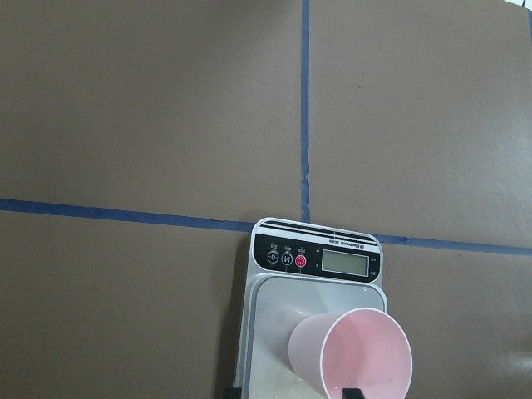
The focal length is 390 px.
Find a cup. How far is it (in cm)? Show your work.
Pixel: (357, 348)
Edge pixels: (288, 353), (411, 353)
Apparent span = 411 - 288 = 123 px
Physical span: about 9.8 cm
Depth = focal length * physical span / apparent span = 390 * 9.8 / 123 = 31.1 cm
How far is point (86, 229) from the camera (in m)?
0.340
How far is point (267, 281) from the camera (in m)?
0.353
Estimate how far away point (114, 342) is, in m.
0.330
